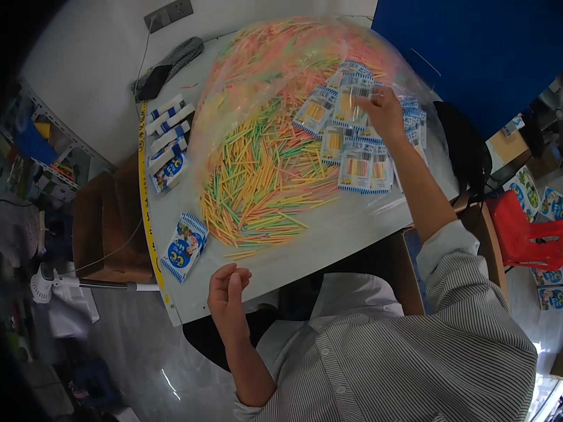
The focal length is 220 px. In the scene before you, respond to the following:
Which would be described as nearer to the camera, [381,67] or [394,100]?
[394,100]

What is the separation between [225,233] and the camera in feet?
1.280

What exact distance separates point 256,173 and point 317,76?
263 millimetres

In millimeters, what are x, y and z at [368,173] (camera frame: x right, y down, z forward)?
(167, -74, 391)

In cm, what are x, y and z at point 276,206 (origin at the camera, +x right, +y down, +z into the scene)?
(-1.0, -0.9, 40.1)

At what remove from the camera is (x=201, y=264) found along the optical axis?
15.18 inches

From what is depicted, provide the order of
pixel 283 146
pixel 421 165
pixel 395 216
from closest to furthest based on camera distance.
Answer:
pixel 421 165 < pixel 395 216 < pixel 283 146

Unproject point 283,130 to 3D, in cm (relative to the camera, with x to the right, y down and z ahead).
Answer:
(0.0, -17.3, 44.4)

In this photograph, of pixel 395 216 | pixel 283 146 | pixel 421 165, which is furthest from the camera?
pixel 283 146

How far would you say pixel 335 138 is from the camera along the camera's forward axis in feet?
1.310

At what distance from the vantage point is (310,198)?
1.317ft

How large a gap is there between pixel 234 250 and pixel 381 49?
57.9cm

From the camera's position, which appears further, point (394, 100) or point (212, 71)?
point (212, 71)

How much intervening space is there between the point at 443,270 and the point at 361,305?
0.793 ft

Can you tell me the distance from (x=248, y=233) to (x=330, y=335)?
0.228m

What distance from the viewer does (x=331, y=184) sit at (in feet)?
1.341

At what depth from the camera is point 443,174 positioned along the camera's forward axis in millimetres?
406

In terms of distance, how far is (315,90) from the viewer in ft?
1.350

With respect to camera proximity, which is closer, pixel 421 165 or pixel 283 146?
pixel 421 165

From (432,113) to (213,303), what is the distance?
59.2 centimetres

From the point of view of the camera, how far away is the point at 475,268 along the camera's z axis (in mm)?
174

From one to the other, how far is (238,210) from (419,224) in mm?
320

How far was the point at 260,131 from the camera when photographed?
0.451m
